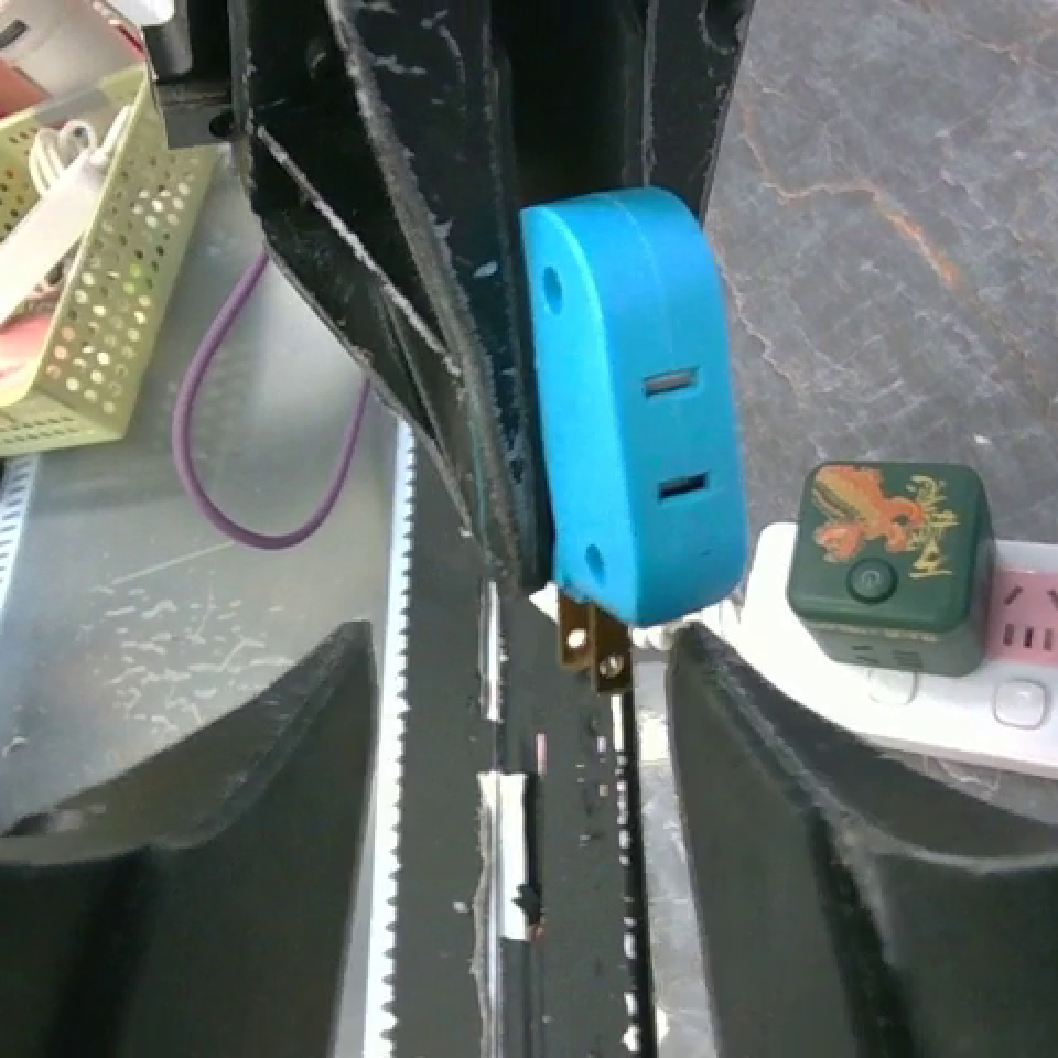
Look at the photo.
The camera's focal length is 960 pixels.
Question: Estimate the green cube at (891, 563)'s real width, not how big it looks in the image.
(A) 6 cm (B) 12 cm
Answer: A

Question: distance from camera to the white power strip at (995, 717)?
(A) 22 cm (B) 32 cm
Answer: B

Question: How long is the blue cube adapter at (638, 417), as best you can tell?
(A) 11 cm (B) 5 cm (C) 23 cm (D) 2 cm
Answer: B

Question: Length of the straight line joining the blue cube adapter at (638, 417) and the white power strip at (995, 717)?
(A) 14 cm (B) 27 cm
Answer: B

